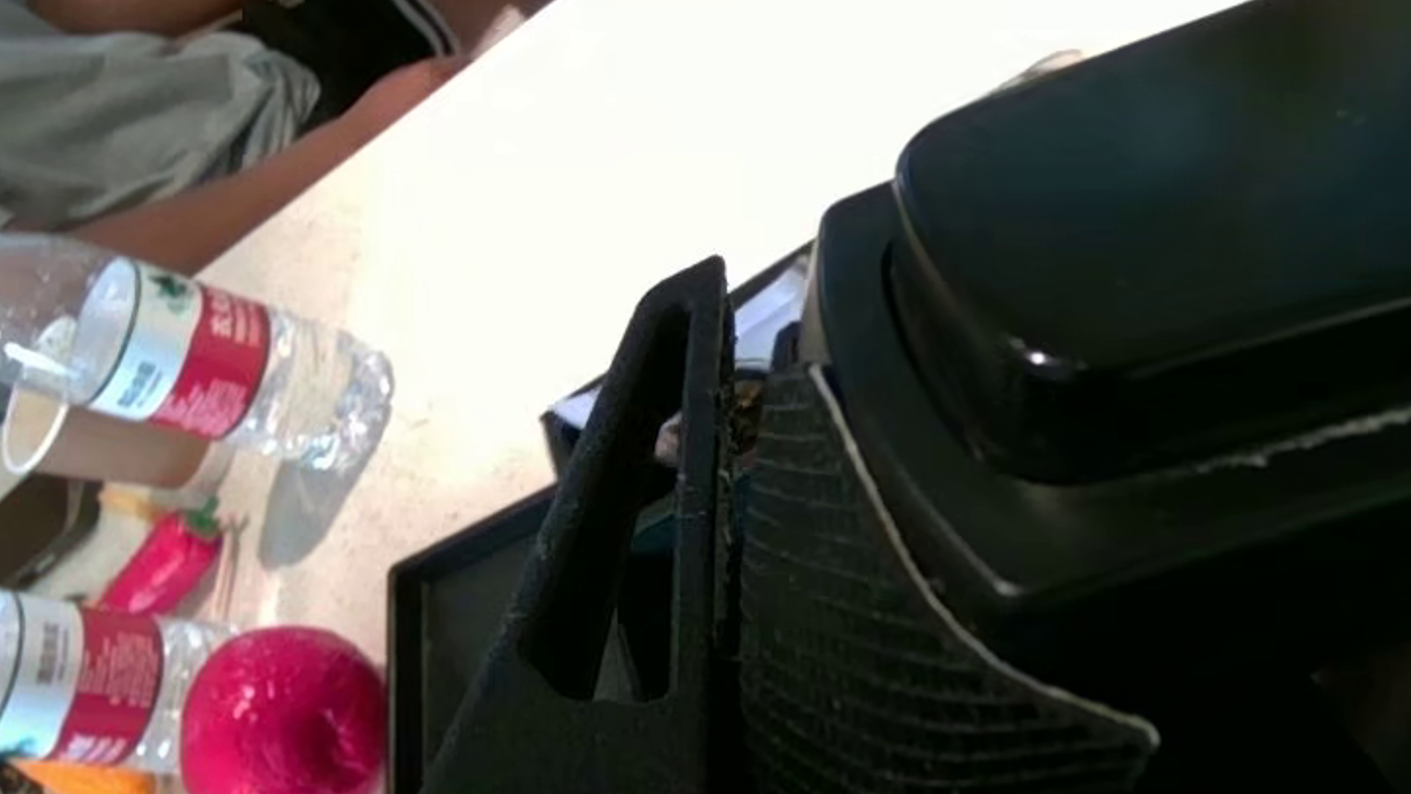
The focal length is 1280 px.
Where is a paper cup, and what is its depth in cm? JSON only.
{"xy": [69, 442], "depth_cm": 61.6}
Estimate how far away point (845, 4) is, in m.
0.443
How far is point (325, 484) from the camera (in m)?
0.600
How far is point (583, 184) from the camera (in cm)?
52.1
